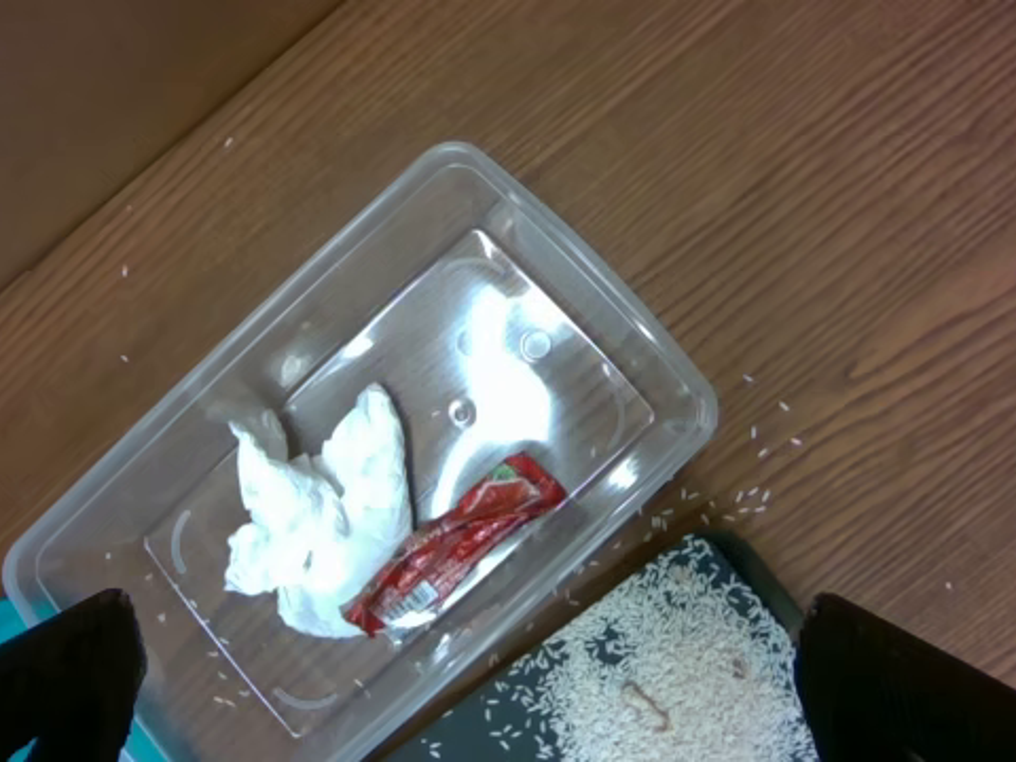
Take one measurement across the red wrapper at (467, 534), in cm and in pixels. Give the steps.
Real size ≈ 13.1 cm
Endpoints: (358, 625), (545, 470)
Size in the image = sqrt((545 - 358)^2 + (625 - 470)^2) = 243 px
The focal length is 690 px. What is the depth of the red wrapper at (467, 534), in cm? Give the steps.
Distance = focal length * real size / size in the image = 690 * 13.1 / 243 = 37.2 cm
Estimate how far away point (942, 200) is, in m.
0.400
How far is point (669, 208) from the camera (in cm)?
41.9
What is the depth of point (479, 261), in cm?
41.7
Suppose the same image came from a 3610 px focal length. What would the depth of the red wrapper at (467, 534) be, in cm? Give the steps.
Distance = focal length * real size / size in the image = 3610 * 13.1 / 243 = 194.6 cm
